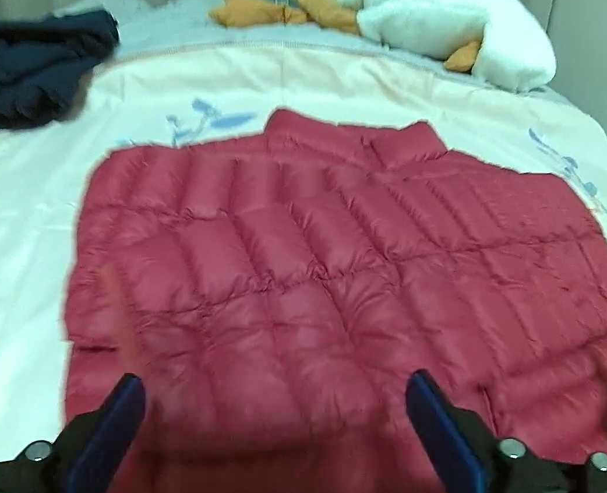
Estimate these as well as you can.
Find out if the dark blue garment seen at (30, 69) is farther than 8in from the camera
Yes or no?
Yes.
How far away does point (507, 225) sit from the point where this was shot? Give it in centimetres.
22.2cm.
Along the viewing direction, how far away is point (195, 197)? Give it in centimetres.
I'd say 22.5cm.
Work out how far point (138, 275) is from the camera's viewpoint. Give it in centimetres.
16.3cm, roughly.
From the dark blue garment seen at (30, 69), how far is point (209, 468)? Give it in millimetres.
Looks like 551mm.
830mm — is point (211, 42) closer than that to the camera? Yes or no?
Yes.
